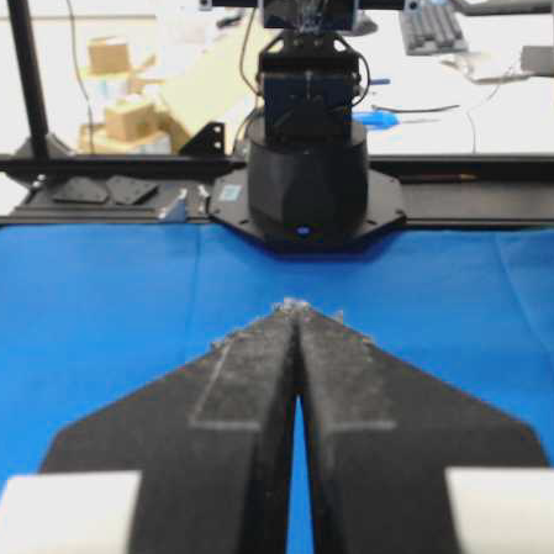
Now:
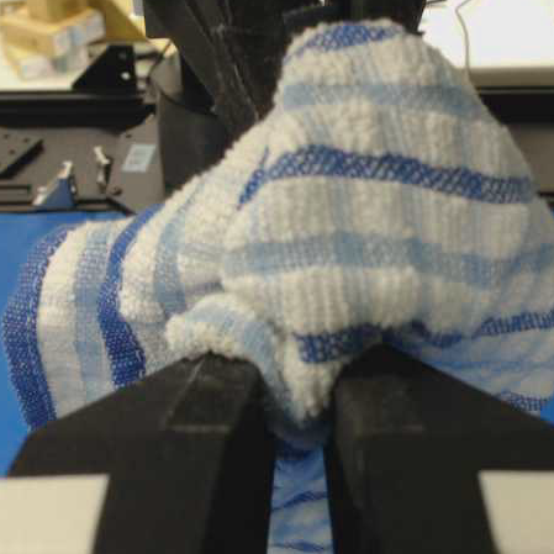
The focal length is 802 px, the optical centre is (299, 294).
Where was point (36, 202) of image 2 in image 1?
[159, 217]
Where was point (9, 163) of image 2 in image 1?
[135, 199]
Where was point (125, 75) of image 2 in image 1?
[217, 144]
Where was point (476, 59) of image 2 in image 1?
[482, 147]
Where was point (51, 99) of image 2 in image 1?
[163, 160]
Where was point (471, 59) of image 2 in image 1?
[478, 146]
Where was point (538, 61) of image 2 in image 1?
[530, 146]
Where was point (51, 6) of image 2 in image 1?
[127, 127]
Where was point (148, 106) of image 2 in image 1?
[234, 164]
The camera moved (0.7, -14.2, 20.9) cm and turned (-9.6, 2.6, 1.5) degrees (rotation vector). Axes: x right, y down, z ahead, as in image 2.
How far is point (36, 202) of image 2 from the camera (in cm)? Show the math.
Same point in image 1: (159, 217)
Lens distortion: small
Corrected for the turn = (159, 217) rotated by (9.6, -2.6, -1.5) degrees = (112, 81)
Disparity in y = 81 − 202 = -121 px
Pixels from centre = 81 − 294 = -213 px
Depth = (focal length × move down − pixels from centre × move ahead) / disparity = (802 × (-14.2) − (-213) × 20.9) / (-121) = (-11388.4 − (-4451.7)) / (-121) = -6936.7 / (-121) = 57.3 cm
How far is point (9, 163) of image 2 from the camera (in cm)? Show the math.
Same point in image 1: (135, 199)
Lens distortion: small
Corrected for the turn = (135, 199) rotated by (9.6, -2.6, -1.5) degrees = (86, 62)
Disparity in y = 62 − 163 = -101 px
Pixels from centre = 62 − 294 = -232 px
Depth = (focal length × move down − pixels from centre × move ahead) / disparity = (802 × (-14.2) − (-232) × 20.9) / (-101) = (-11388.4 − (-4848.8)) / (-101) = -6539.6 / (-101) = 64.7 cm
